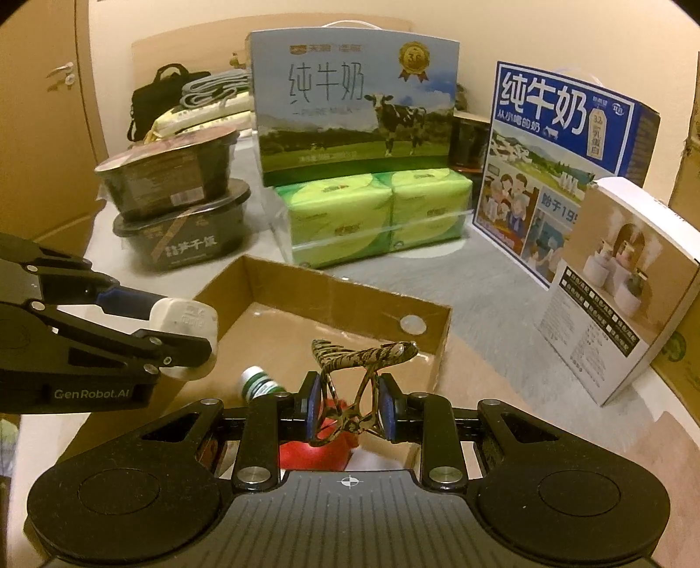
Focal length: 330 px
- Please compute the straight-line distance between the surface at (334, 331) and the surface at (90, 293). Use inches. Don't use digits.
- Nine inches.
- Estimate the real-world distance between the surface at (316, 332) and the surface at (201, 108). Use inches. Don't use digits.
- Thirty-four inches.
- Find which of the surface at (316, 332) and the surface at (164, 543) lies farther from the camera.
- The surface at (316, 332).
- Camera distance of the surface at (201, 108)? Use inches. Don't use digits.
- Thirty-one inches.
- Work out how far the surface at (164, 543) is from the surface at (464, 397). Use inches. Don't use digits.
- Eleven inches.
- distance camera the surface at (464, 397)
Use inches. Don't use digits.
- Eleven inches.
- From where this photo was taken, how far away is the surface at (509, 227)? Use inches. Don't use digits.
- Seventeen inches.
